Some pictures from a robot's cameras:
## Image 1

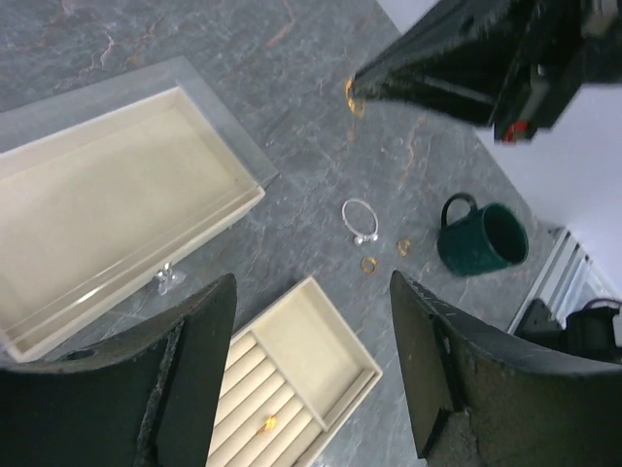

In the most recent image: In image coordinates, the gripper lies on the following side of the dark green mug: left.
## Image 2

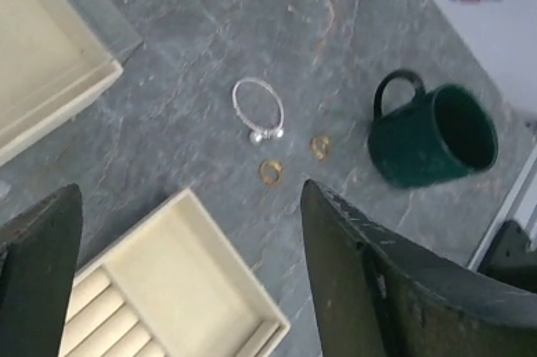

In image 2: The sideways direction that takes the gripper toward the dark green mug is right.
